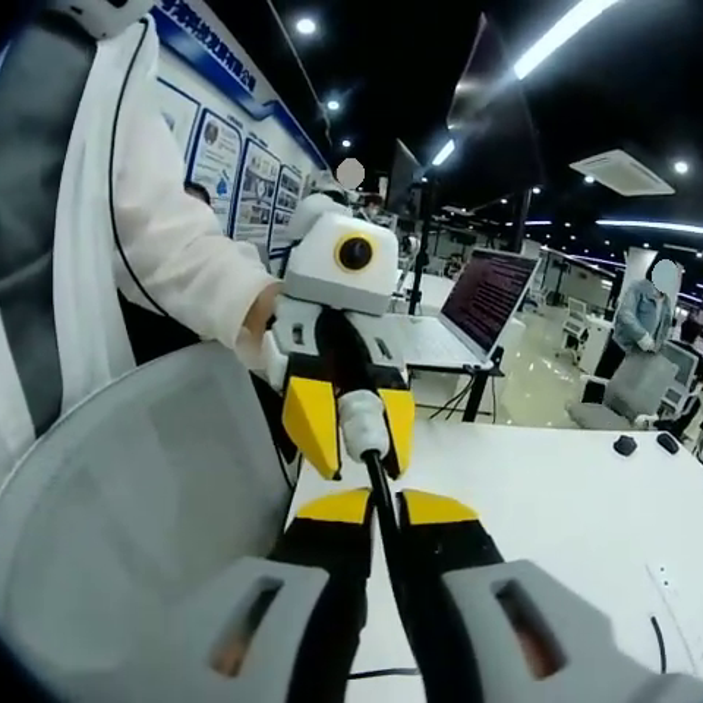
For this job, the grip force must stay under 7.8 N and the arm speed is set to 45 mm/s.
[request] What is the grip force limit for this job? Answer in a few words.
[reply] 7.8 N
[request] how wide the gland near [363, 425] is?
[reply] 2.1 centimetres wide.
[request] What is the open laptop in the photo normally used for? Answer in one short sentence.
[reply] It is used for computer work such as typing and running programs.
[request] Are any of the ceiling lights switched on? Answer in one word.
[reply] Yes
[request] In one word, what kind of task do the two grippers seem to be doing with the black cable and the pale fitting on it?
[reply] Assembly
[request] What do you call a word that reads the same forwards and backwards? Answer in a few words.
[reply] A palindrome
